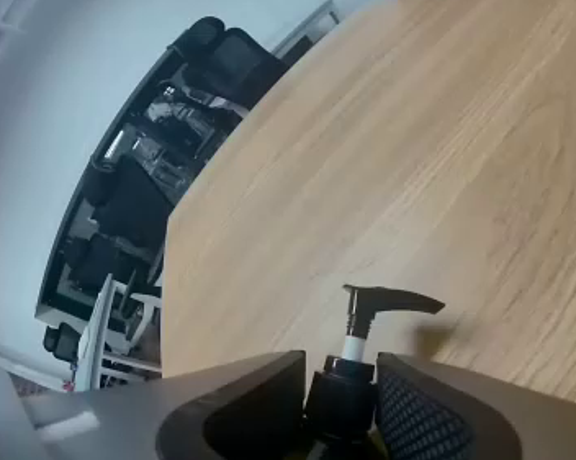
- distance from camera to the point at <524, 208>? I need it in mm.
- Looks like 77 mm.
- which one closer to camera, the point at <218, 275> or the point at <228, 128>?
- The point at <218, 275> is nearer.
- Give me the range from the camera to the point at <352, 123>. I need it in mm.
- About 214 mm.
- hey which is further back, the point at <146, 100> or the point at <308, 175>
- The more distant is the point at <146, 100>.
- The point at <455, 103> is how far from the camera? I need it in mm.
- Around 132 mm.
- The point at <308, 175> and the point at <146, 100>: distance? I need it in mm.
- Approximately 2155 mm.
